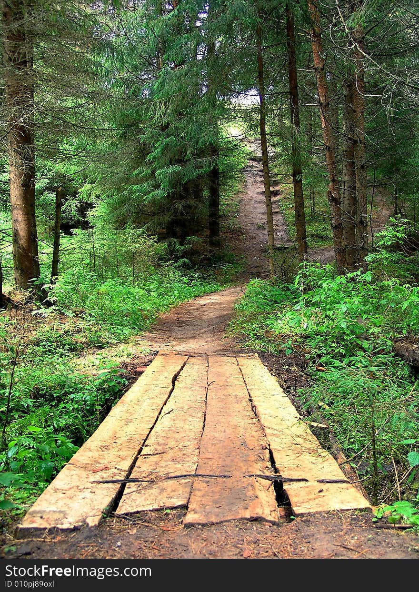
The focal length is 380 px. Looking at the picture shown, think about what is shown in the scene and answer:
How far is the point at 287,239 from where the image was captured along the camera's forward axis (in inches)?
883

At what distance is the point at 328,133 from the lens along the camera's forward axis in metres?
7.72

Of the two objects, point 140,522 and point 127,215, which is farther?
point 127,215

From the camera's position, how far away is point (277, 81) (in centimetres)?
1098

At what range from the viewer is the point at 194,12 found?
34.2 feet

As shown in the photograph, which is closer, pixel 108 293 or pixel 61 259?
pixel 108 293

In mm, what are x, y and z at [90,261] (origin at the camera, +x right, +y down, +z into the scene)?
(-3970, -1157, 12711)

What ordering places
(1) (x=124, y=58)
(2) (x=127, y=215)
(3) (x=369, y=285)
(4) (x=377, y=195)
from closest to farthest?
(3) (x=369, y=285)
(1) (x=124, y=58)
(2) (x=127, y=215)
(4) (x=377, y=195)

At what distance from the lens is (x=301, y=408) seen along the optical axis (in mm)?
3855

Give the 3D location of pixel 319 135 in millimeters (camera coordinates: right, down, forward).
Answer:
(4485, -6509, 15539)

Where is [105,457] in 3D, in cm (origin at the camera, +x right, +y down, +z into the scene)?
(-75, 117, 276)

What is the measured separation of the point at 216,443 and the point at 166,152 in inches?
535

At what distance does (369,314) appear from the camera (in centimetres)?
615

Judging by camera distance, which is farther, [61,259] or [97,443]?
[61,259]

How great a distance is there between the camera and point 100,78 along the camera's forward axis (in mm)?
8430

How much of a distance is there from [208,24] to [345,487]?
1064 cm

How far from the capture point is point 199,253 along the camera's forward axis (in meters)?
19.1

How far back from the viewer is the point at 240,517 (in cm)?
206

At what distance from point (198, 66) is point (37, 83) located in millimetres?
4626

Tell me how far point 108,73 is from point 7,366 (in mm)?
10838

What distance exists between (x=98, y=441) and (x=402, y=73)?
9.74m

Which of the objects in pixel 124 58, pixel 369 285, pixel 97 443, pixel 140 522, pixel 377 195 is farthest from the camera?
pixel 377 195

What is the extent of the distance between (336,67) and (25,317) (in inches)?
354
